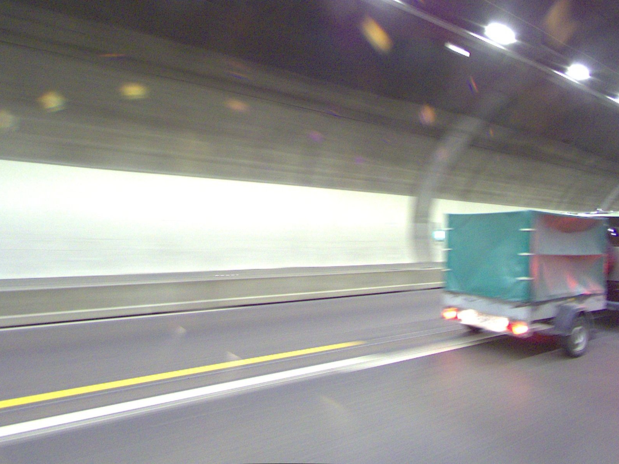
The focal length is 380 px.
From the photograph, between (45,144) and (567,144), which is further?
(567,144)

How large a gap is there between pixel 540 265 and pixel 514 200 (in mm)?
20033

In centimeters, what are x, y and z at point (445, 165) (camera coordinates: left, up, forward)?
(-621, 294, 1791)

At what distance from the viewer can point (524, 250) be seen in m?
4.69

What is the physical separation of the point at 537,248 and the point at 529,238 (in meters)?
0.18

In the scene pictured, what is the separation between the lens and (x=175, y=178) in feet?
38.6

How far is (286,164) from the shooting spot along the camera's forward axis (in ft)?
44.8

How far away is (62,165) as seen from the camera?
32.9ft

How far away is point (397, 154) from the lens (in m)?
16.1

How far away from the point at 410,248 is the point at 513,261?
3.92ft

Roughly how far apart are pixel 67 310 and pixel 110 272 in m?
5.36

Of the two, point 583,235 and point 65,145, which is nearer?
point 583,235

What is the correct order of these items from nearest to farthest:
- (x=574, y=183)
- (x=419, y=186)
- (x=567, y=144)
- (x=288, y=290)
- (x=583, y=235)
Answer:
(x=583, y=235) < (x=288, y=290) < (x=419, y=186) < (x=567, y=144) < (x=574, y=183)

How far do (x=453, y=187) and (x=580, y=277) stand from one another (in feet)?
45.6

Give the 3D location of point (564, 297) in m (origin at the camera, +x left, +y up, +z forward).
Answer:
(-3.29, -0.81, 5.12)

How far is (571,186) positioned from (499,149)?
395 inches

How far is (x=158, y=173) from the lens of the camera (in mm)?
11452

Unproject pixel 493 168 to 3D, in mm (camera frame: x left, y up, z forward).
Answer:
(-9292, 3119, 19917)

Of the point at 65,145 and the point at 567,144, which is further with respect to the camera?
the point at 567,144

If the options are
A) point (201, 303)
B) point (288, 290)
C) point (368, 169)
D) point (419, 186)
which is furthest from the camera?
point (419, 186)

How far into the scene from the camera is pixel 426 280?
4254 mm

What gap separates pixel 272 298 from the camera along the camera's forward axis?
7.83 m

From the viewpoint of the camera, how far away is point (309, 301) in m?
8.28
